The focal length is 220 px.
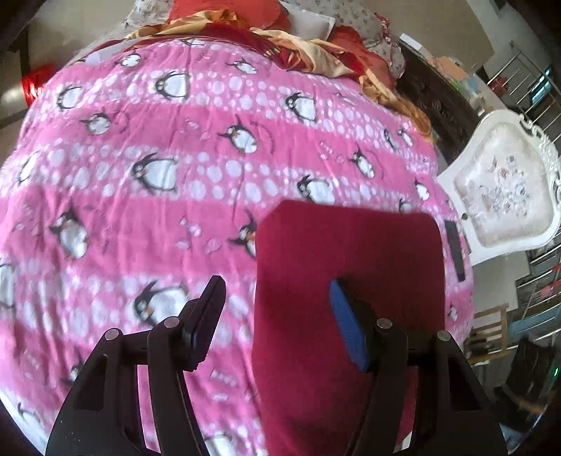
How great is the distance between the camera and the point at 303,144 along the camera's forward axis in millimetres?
281

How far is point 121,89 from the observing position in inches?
7.34

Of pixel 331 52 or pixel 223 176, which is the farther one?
pixel 331 52

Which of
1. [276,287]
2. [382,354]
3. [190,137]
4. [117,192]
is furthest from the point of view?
[190,137]

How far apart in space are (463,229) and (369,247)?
1.892 feet

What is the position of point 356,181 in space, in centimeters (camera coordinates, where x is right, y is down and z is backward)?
(11.4, -7.0, -29.4)

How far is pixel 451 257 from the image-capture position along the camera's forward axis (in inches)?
14.07

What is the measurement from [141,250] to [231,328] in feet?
0.341

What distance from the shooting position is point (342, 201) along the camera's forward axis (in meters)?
0.272

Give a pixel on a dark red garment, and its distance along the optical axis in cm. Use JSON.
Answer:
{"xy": [351, 267], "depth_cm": 13.2}

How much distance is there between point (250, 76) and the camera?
0.253 metres

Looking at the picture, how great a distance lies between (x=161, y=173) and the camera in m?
0.194

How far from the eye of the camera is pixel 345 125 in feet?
1.007

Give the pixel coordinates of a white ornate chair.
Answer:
(505, 196)

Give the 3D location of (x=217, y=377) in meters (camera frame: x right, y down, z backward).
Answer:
(-0.050, 0.123, -0.145)

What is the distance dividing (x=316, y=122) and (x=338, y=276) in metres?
0.250

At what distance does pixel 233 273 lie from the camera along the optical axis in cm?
19.0

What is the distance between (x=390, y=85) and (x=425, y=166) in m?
0.649

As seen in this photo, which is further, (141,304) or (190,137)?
(190,137)

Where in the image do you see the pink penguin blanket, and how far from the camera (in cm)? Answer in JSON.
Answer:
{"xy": [147, 218], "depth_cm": 17.3}
